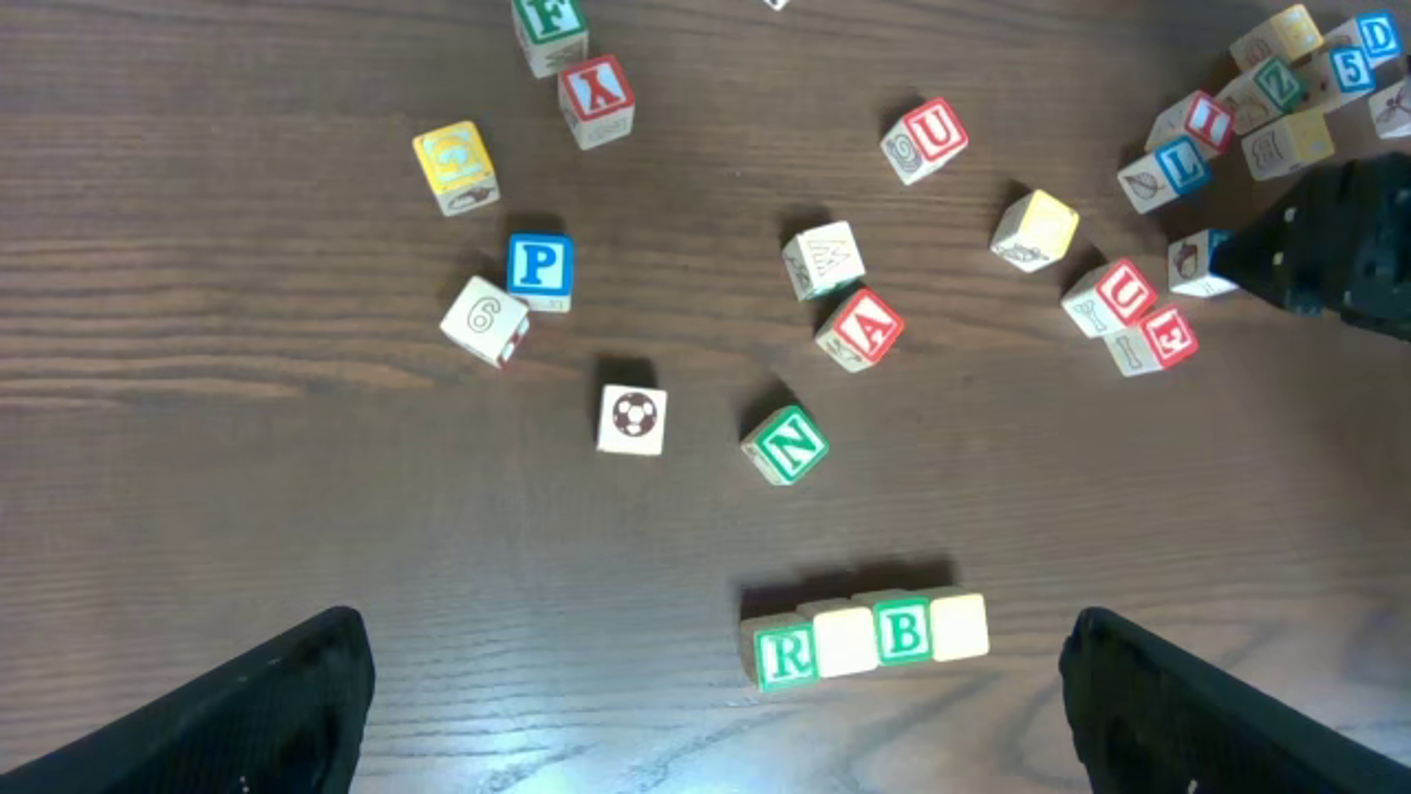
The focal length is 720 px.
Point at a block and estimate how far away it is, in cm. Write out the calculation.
Pixel: (453, 155)
Opposite edges: (442, 129), (473, 209)
Size in pixels = √((473 - 442)² + (209 - 129)²) = 86 px
Real size ≈ 4.0 cm
Distance = focal length · real size / size in pixels = 720 · 4.0 / 86 = 33.5 cm
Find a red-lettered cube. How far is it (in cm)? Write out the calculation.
Pixel: (865, 327)
Opposite edges: (836, 359), (887, 307)
Size in pixels = √((887 - 836)² + (359 - 307)²) = 73 px
Real size ≈ 3.7 cm
Distance = focal length · real size / size in pixels = 720 · 3.7 / 73 = 36.5 cm
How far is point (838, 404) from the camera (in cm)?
39.2
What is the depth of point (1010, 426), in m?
0.41
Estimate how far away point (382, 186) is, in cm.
36.1
